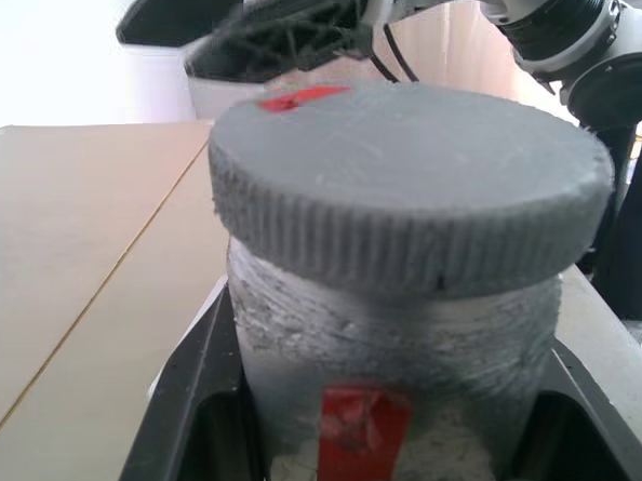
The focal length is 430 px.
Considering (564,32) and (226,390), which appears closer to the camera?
(226,390)

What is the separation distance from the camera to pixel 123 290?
1.093 ft

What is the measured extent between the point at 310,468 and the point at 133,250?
0.36 meters

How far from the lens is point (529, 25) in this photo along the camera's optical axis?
0.806 feet

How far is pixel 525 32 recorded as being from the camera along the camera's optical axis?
0.25m

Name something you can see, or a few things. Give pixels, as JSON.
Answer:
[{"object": "grey lid", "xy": [402, 181]}]

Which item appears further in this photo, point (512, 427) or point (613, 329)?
point (613, 329)

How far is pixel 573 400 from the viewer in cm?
6.1

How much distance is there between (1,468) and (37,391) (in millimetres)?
49

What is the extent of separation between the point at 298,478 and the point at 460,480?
24mm

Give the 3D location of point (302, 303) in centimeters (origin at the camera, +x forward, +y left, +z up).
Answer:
(5.4, 0.2, -0.8)

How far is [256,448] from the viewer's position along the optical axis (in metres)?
0.06

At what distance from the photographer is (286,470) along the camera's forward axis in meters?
0.06

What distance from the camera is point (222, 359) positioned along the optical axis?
0.06 meters

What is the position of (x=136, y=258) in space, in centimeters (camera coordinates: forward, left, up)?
(36.8, 16.1, -1.6)

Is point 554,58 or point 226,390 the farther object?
point 554,58

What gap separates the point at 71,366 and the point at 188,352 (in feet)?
0.84

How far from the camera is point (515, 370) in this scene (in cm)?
5.7
